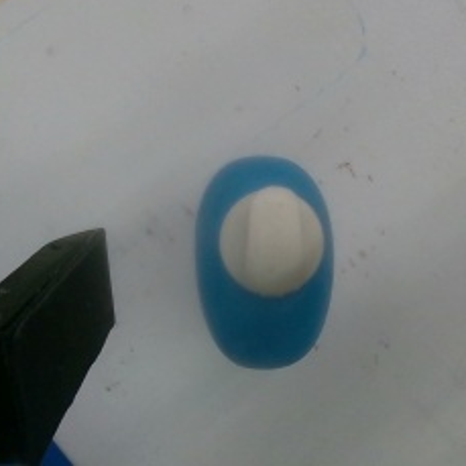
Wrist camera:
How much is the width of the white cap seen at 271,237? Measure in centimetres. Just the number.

3.1

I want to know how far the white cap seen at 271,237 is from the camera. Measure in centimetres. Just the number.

12.9

